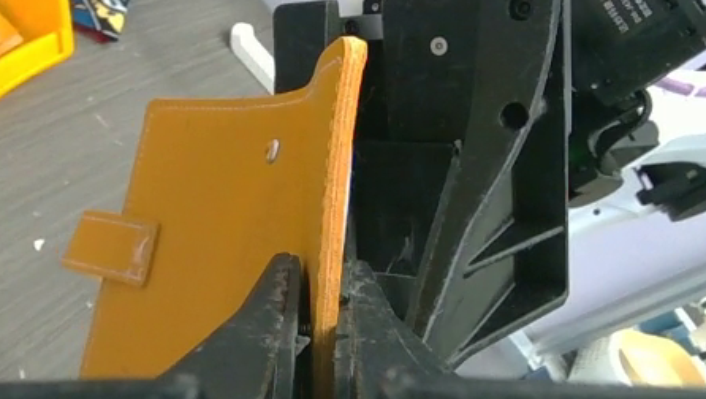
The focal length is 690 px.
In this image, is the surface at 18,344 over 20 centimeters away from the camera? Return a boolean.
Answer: true
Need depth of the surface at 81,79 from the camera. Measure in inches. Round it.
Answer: Somewhere near 25 inches.
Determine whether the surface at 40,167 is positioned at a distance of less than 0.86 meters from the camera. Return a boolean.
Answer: true
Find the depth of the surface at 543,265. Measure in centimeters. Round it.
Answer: It's 22 centimeters away.
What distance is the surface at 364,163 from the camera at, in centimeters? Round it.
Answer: It's about 23 centimeters away.
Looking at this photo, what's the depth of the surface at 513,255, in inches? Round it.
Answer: Around 9 inches.
